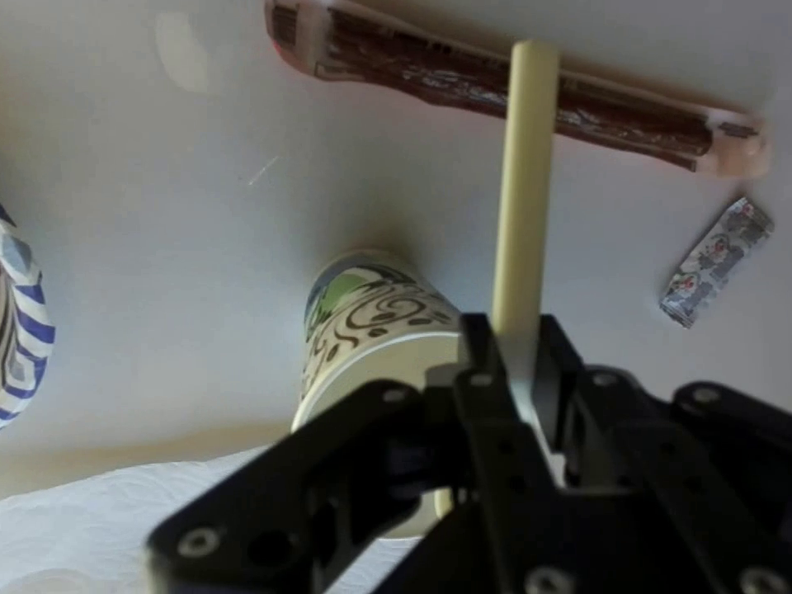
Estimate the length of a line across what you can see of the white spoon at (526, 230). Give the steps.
Physical size: about 1.2 cm
Edges: (497, 229), (546, 232)
Size in pixels = sqrt((546 - 497)^2 + (232 - 229)^2) = 49 px
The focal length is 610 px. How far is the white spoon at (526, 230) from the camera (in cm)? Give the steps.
Depth = focal length * physical size / size in pixels = 610 * 1.2 / 49 = 14.9 cm
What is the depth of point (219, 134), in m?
0.257
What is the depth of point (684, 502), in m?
0.084
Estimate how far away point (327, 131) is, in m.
0.265
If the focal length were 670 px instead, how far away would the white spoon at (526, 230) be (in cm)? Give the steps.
Depth = focal length * physical size / size in pixels = 670 * 1.2 / 49 = 16.4 cm
